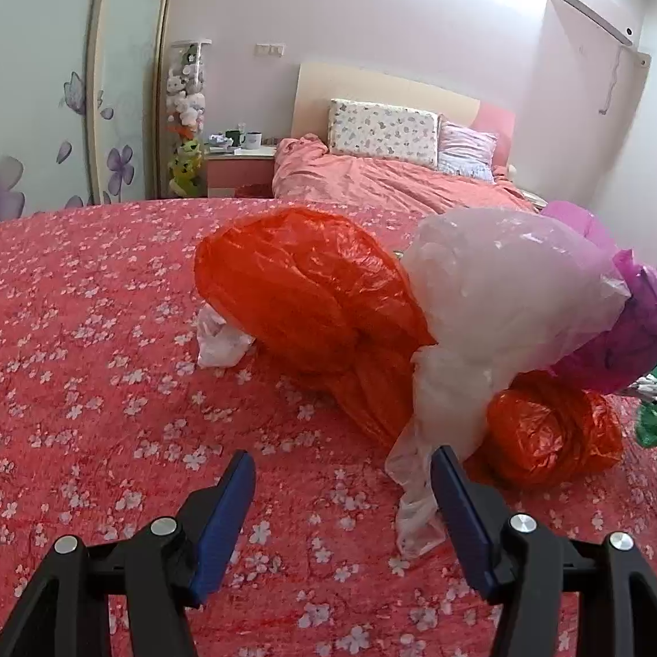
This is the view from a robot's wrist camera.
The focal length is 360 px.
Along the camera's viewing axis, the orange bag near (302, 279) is 16 cm out.
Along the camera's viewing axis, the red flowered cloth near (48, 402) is 15 cm out.
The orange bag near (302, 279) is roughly 8 cm across.
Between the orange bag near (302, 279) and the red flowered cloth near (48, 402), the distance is 16 cm.
